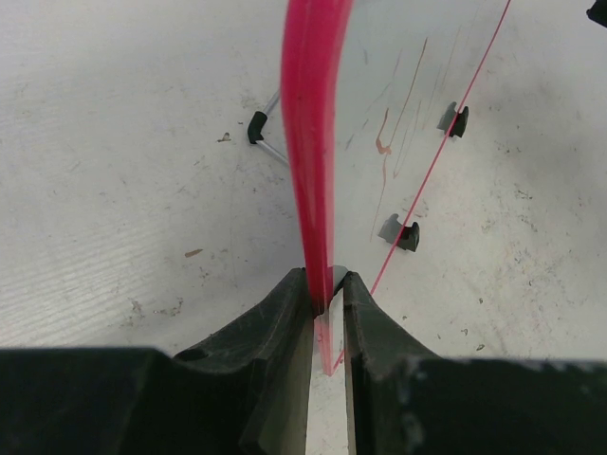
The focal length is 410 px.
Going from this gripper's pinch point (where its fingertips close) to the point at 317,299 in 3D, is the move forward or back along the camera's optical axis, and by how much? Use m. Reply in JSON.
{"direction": "back", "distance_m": 0.024}

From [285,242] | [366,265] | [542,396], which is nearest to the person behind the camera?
[542,396]

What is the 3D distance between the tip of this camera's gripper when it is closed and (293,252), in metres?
0.18

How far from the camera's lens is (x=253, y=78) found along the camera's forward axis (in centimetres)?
34.4

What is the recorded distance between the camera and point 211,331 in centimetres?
29.2

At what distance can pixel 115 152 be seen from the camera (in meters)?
0.29

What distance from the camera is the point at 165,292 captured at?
0.28m

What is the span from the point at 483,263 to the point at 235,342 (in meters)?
0.37

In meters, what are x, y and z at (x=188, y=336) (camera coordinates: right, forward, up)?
(-0.077, 0.285, -0.074)

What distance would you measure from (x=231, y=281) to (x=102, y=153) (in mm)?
123

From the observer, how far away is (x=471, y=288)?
1.274 feet

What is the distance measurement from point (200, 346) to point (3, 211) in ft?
0.80

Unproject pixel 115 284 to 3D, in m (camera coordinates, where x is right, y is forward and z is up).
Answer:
(-0.121, 0.275, -0.037)

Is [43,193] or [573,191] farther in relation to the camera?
[573,191]

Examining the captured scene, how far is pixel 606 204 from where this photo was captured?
50.5 centimetres

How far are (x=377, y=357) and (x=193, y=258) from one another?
242 mm

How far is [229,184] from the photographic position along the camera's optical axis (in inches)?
12.51

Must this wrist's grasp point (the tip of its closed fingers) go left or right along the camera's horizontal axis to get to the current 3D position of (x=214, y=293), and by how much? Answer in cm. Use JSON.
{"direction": "left", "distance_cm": 7.1}

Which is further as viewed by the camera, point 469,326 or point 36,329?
point 469,326

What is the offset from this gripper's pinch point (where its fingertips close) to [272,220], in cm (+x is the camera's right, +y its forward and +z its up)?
(-3.2, 17.5, 2.4)

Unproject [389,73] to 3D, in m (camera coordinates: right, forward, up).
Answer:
(0.085, 0.398, 0.151)

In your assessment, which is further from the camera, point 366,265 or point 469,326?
point 469,326

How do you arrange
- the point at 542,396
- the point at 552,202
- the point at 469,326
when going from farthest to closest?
the point at 552,202, the point at 469,326, the point at 542,396

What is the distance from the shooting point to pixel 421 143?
1.309ft

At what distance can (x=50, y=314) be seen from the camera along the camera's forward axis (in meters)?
0.26

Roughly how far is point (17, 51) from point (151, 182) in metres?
0.12

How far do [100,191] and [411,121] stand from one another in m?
0.28
